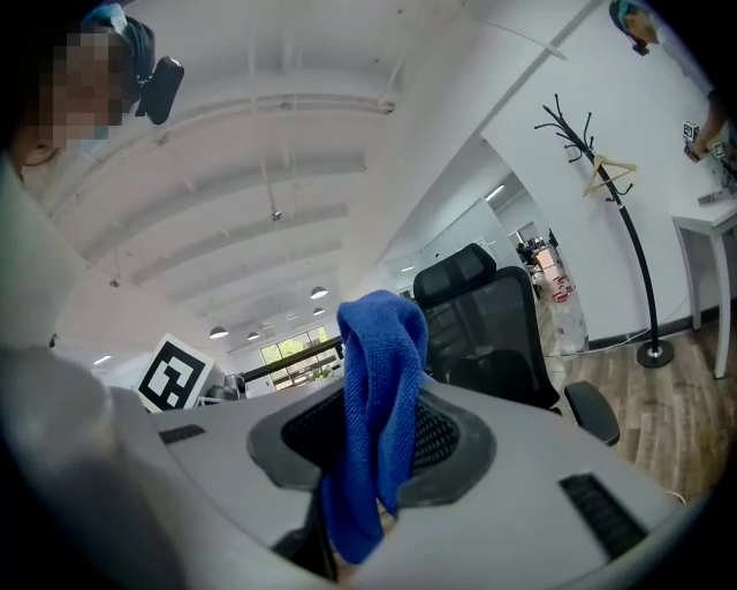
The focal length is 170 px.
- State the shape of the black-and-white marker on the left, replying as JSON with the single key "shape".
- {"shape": "square"}
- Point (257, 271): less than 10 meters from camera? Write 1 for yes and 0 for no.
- 1
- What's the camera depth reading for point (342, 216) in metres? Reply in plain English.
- About 3.95 meters.
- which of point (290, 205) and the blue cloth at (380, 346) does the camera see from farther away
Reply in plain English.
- My answer is point (290, 205).
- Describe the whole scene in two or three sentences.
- A wide-angle camera looks past a grey gripper, with a blue cloth hanging at its tip, into a bright white office-like room. A black mesh office chair stands behind the cloth, and a black coat rack with a hanger is by the wall to the right. People wearing head-mounted gear are partly visible at the upper corners, and a black-and-white square marker is on the left.
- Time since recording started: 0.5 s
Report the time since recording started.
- 0.5 s
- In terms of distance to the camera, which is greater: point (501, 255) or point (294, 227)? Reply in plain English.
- The more distant is point (294, 227).
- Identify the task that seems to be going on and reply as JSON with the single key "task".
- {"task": "holding or moving a blue cloth with a gripper"}
